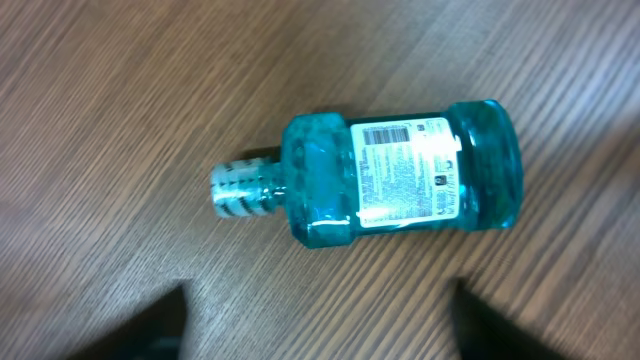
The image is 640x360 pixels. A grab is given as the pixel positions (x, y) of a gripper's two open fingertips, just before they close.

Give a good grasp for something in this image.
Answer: [[352, 102], [365, 249]]

